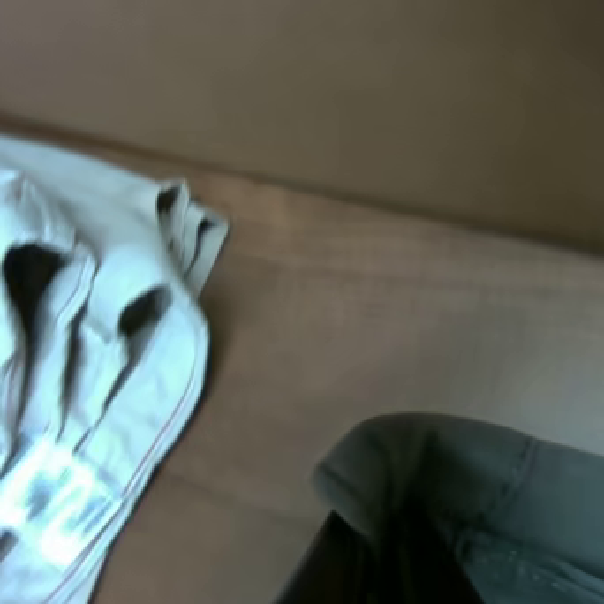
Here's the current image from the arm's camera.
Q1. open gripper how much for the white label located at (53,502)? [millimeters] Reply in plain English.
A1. The span of the white label located at (53,502) from edge to edge is 48 mm.

